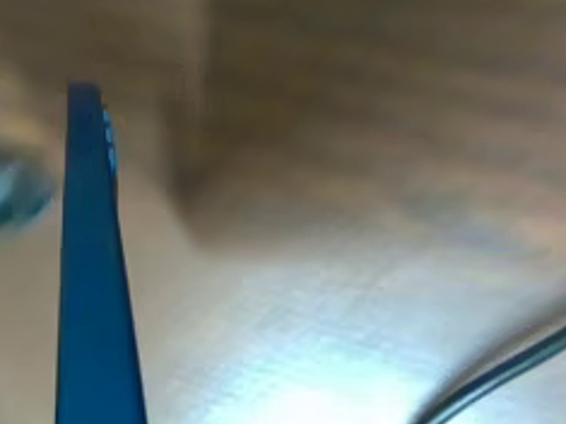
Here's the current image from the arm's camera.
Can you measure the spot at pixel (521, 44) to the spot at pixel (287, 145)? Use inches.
Close to 2.5 inches.
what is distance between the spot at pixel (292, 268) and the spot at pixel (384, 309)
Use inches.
Around 1.1 inches.
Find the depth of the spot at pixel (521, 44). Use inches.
It's about 8.8 inches away.
